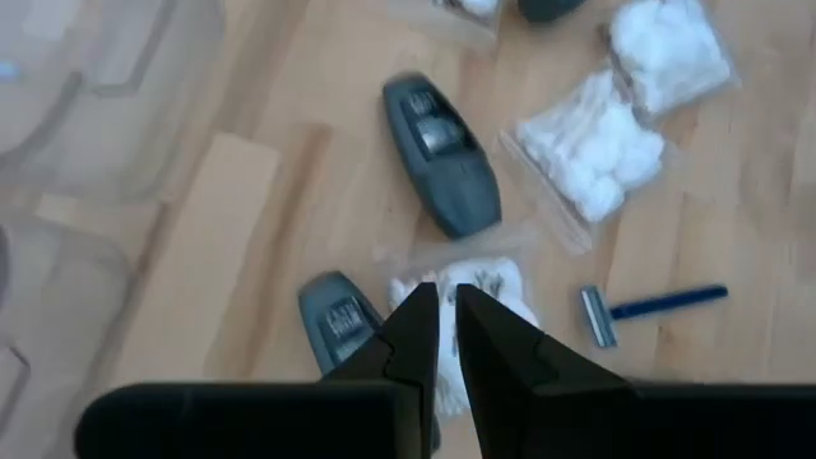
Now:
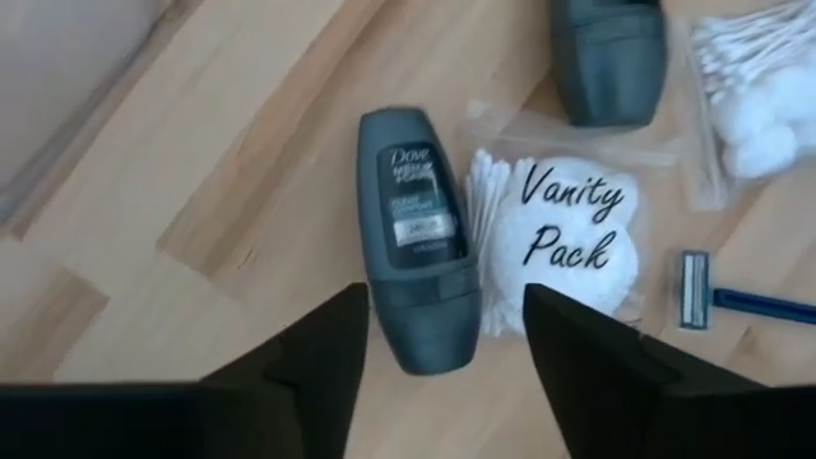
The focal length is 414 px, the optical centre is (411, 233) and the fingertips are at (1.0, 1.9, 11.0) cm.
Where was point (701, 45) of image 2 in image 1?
[524, 142]
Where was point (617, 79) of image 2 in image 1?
[466, 206]
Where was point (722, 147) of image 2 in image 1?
[571, 204]
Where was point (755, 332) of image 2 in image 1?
[666, 327]
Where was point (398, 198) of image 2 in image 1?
[340, 347]
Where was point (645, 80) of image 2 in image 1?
[485, 203]
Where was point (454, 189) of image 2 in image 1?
[378, 320]
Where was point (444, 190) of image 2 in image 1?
[370, 325]
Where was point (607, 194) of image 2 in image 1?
[491, 280]
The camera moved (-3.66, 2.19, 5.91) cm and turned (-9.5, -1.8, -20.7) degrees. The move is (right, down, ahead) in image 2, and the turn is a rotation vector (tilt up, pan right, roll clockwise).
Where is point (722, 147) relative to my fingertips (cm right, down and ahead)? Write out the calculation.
Same point in image 1: (571, 204)
Lens distortion: small
Corrected for the turn = (571, 204) rotated by (9.5, 1.8, 20.7) degrees = (601, 198)
Parallax in x = 601 - 722 = -121 px
Pixels from centre = 601 - 411 = 190 px
Depth = (focal length · move right - pixels from centre · move ahead) / parallax = (414 · (-3.66) - 190 · 5.91) / (-121) = (-1515.24 - 1122.9) / (-121) = -2638.14 / (-121) = 21.8 cm
Right of the camera ≈ 16.6 cm
Down from the camera ≈ -4.6 cm
From the fingertips = (right, down, depth) - fingertips = (16.6, -4.6, 21.8) - (1.0, 1.9, 11.0) = (15.6, -6.5, 10.8) cm
Would closing now pinch that exact spot? no
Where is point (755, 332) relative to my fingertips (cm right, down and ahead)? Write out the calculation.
Same point in image 1: (666, 327)
Lens distortion: small
Corrected for the turn = (666, 327) rotated by (9.5, 1.8, 20.7) degrees = (636, 343)
Parallax in x = 636 - 755 = -119 px
Pixels from centre = 636 - 411 = 225 px
Depth = (focal length · move right - pixels from centre · move ahead) / parallax = (414 · (-3.66) - 225 · 5.91) / (-119) = (-1515.24 - 1329.75) / (-119) = -2844.99 / (-119) = 23.9 cm
Right of the camera ≈ 20.2 cm
Down from the camera ≈ 5.8 cm
From the fingertips = (right, down, depth) - fingertips = (20.2, 5.8, 23.9) - (1.0, 1.9, 11.0) = (19.2, 3.9, 12.9) cm
Would closing now pinch that exact spot? no
